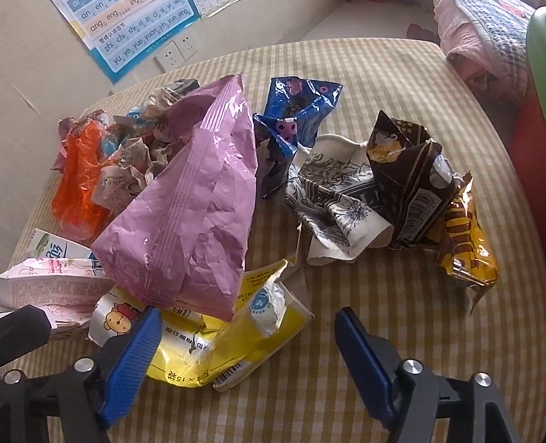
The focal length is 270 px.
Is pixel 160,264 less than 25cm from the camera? Yes
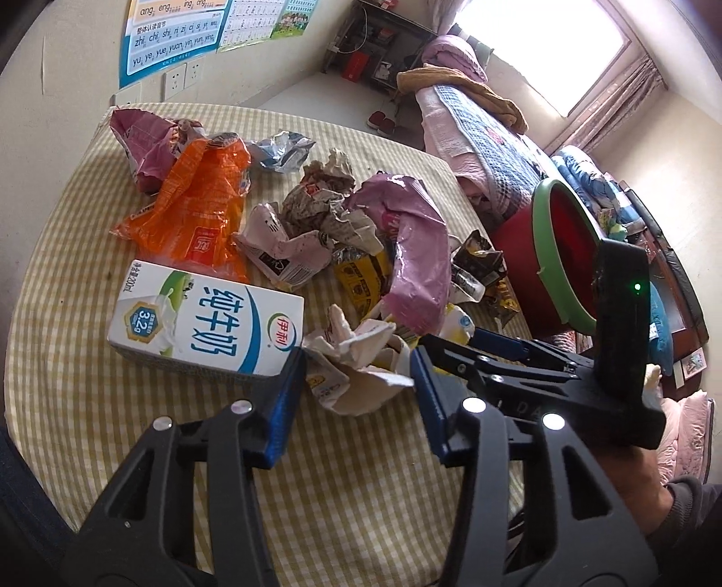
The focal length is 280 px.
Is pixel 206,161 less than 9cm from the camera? No
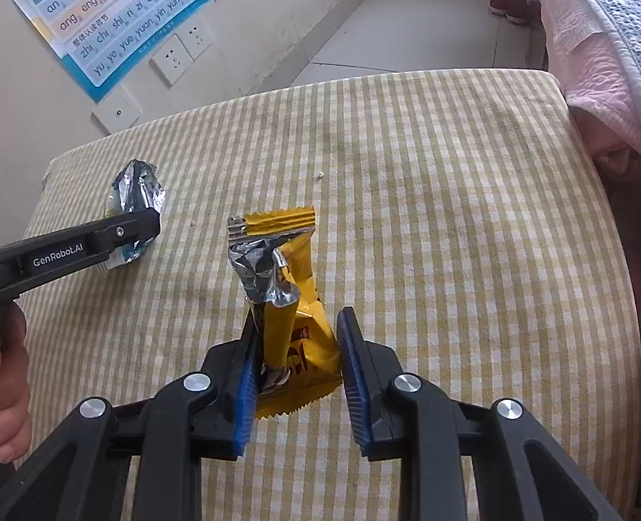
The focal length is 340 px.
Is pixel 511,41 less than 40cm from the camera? No
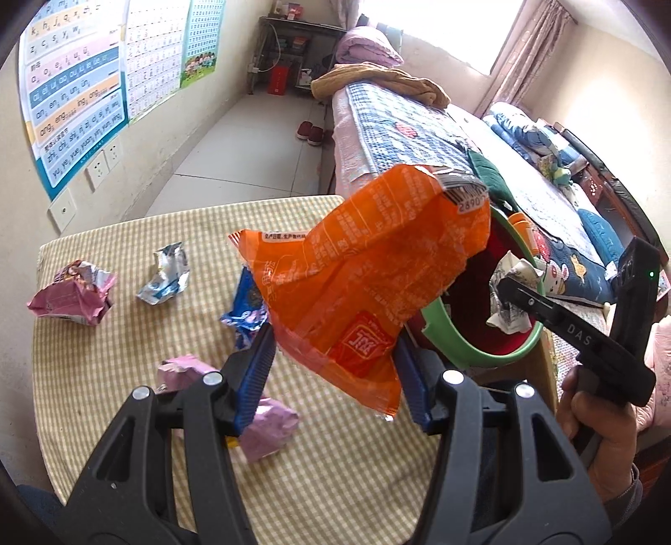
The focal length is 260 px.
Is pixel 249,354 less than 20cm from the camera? Yes
